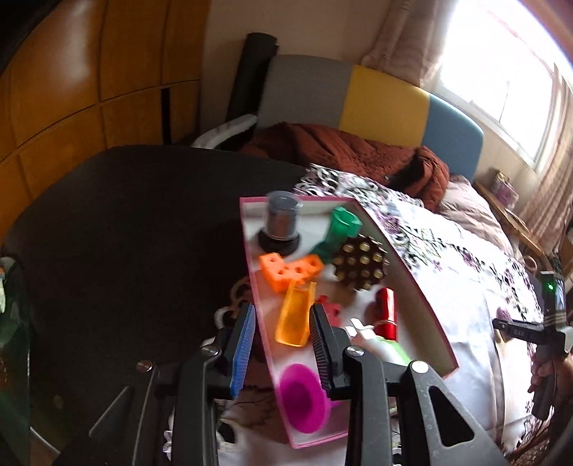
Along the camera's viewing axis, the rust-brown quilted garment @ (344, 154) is 67 centimeters out.
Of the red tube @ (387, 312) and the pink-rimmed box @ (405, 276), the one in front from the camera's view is the red tube.
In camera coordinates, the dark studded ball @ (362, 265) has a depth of 23 centimeters.
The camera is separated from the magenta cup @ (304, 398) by 12 centimeters.
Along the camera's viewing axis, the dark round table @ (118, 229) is 27 centimeters out.
